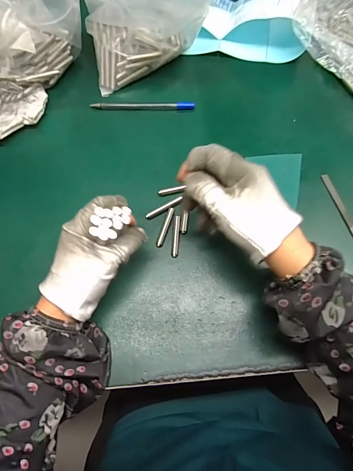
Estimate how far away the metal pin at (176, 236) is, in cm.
34.5
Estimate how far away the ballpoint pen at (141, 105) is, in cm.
41.2
